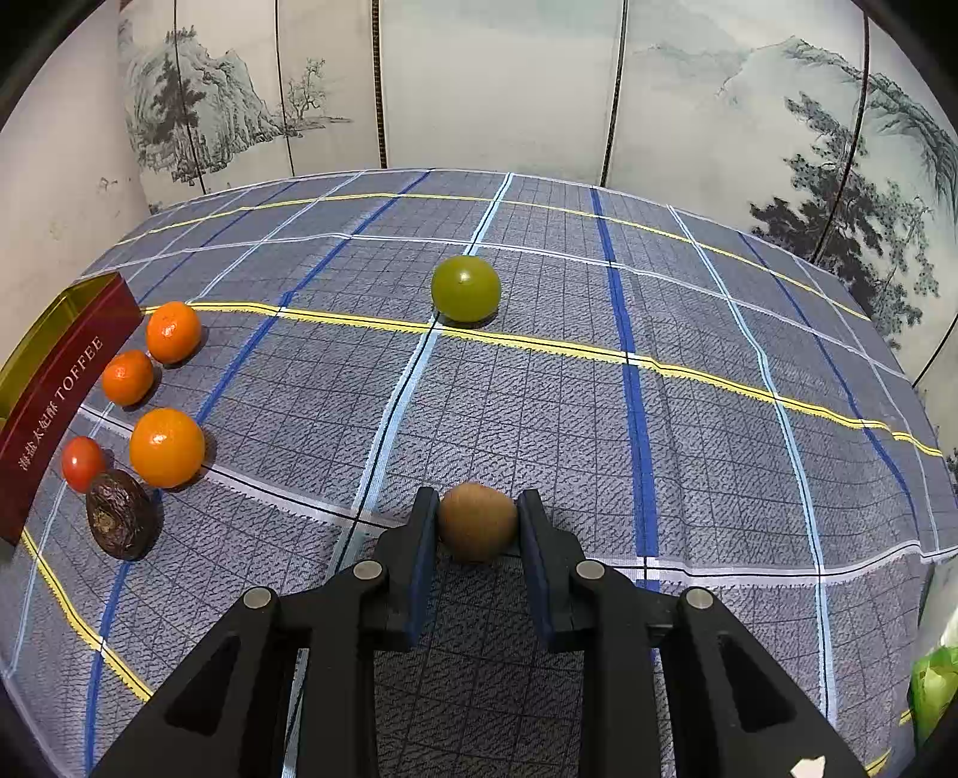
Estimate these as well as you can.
Edge to edge, how wide is the green fruit? Report lengths in metres. Tell me briefly.
I'd estimate 0.036 meters.
Identify whichever of the brown kiwi and the green fruit lies farther from the camera. Tell me briefly.
That would be the green fruit.
What is the distance between the brown kiwi near column 478, row 522 and the green fruit near column 466, row 289, measured point to point? Report lengths in metres. Tell me briefly.
Best guess: 0.116 meters.
